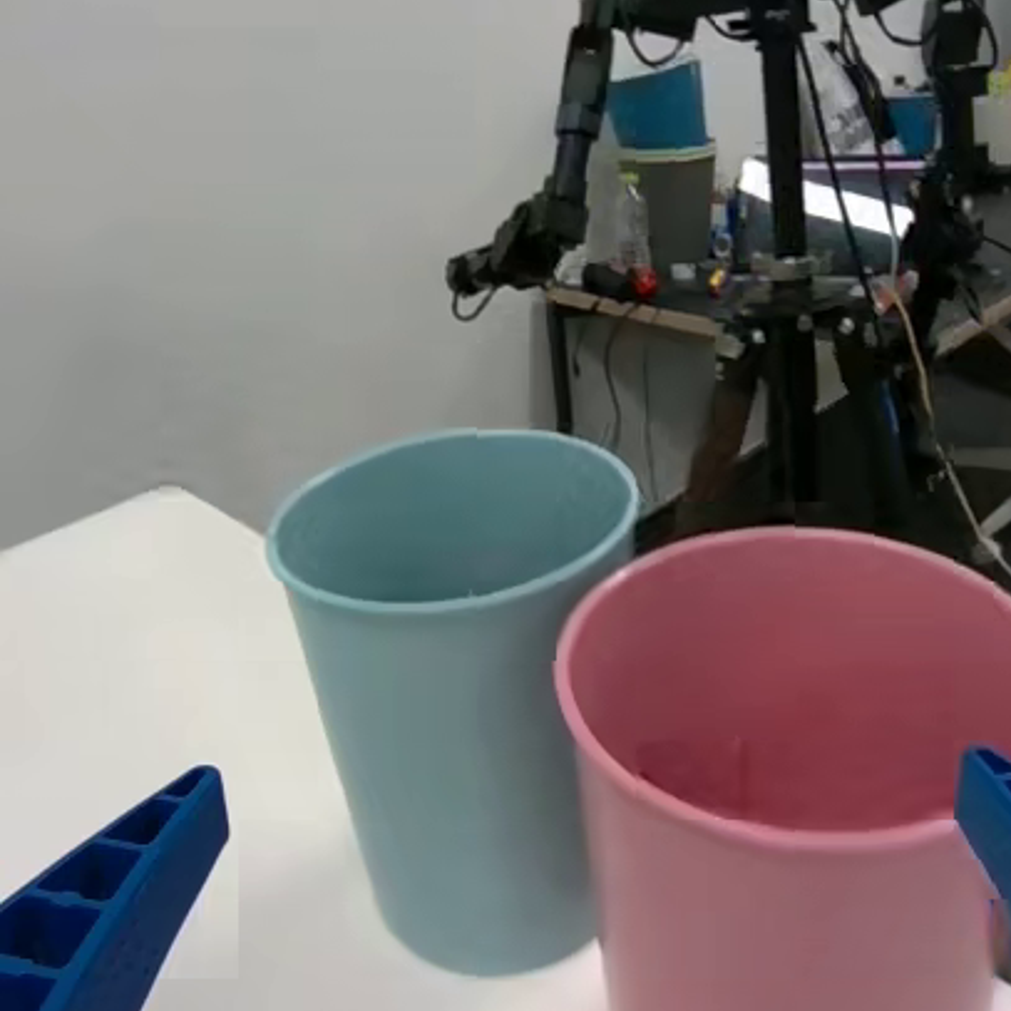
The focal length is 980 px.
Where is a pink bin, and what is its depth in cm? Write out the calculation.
Pixel: (796, 940)
Edges: (586, 822), (992, 932)
Size in pixels = sqrt((992 - 586)^2 + (932 - 822)^2) = 421 px
Physical size ≈ 12.8 cm
Distance from the camera = focal length * physical size / size in pixels = 980 * 12.8 / 421 = 29.8 cm
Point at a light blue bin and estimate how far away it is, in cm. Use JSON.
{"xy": [428, 614], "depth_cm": 36.5}
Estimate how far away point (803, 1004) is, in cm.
28.9
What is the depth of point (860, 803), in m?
0.428
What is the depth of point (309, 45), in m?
1.476
